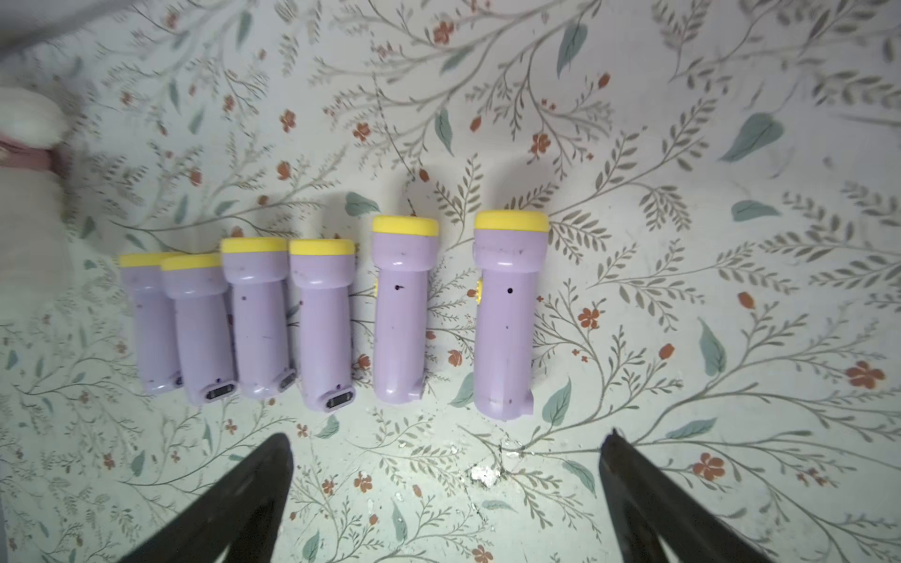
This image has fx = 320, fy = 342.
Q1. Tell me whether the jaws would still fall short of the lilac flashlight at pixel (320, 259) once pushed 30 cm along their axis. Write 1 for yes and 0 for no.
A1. 0

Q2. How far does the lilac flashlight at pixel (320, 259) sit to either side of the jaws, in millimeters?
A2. 90 mm left

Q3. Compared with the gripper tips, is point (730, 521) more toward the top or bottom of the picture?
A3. bottom

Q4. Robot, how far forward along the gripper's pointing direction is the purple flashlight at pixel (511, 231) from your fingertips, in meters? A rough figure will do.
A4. 0.11 m

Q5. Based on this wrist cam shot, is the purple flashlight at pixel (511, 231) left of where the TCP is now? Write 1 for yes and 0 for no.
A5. 0

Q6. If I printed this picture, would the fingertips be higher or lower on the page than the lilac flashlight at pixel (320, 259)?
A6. lower

